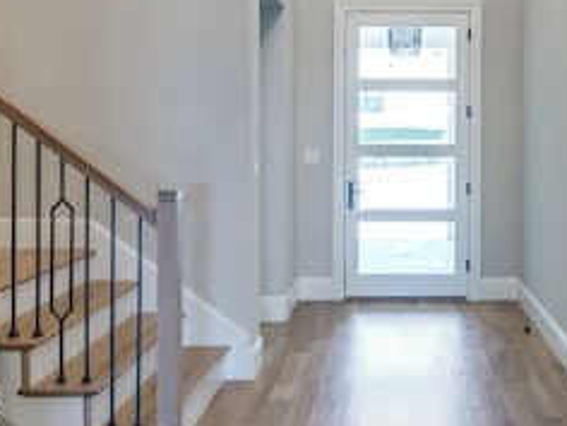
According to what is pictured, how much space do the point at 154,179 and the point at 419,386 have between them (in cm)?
181

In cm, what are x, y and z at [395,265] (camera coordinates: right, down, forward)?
(91, 41, 631)

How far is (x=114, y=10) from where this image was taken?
14.2 feet

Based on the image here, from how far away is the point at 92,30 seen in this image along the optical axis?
4.35 meters

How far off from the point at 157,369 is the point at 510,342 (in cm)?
243

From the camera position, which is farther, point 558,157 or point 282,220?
point 282,220

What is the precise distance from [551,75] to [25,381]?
10.9 feet

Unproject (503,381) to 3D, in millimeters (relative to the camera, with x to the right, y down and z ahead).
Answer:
(1215, 912, 4335)

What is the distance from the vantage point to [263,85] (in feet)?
18.3

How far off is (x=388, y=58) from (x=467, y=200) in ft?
4.22

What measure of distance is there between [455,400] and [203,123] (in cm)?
196

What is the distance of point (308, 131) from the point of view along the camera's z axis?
6.17m

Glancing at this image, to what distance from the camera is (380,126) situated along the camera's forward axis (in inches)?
241

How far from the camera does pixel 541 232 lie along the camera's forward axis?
5.17 metres

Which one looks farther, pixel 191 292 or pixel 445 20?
pixel 445 20

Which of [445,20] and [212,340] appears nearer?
[212,340]

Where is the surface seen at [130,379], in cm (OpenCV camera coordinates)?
(-65, 72, 382)

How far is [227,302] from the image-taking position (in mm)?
4457

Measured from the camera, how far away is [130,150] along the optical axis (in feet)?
14.4

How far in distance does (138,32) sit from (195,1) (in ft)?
1.16

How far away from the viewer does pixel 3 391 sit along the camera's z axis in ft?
11.4
